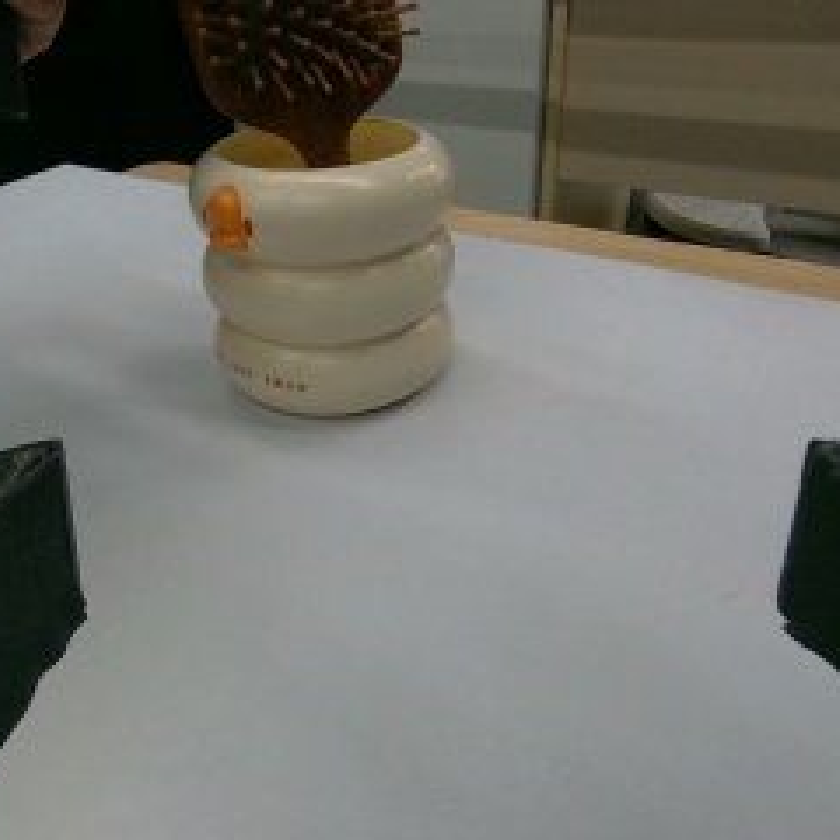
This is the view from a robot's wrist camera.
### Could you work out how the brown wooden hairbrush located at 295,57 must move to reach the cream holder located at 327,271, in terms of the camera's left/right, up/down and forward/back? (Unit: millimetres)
Right 11 millimeters / down 77 millimeters / forward 1 millimeter

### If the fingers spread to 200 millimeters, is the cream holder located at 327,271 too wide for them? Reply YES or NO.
NO

